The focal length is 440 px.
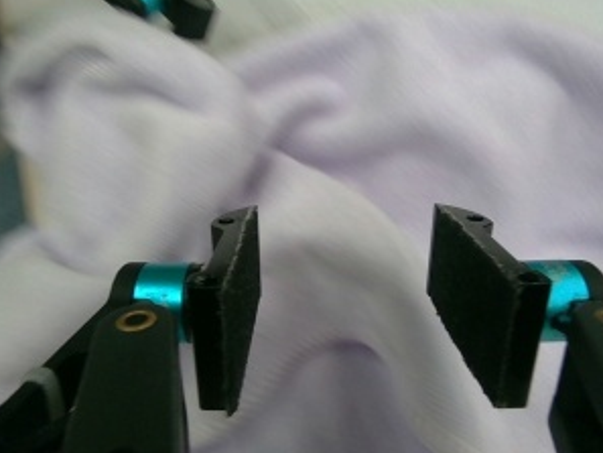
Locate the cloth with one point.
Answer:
(480, 135)

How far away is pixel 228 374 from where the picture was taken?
0.077 metres

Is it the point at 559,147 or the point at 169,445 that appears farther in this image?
the point at 559,147

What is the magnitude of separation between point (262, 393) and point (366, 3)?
26.2 cm

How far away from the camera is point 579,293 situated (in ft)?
0.242

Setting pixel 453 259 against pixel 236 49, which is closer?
pixel 453 259

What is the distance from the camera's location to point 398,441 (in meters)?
0.152

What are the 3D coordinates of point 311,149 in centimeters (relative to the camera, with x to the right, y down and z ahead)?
(0.5, -3.5, 19.8)

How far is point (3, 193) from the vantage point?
1.192 feet

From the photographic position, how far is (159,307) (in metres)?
0.071

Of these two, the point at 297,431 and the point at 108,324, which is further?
the point at 297,431

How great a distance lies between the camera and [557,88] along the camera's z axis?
18.0 cm

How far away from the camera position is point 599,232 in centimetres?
17.3

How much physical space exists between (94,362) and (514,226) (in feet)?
0.539

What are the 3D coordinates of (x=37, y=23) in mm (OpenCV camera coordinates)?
(-201, -155, 332)

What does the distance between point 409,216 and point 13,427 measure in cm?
16.5

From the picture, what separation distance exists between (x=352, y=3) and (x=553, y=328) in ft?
0.940

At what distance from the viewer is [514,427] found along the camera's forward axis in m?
0.139
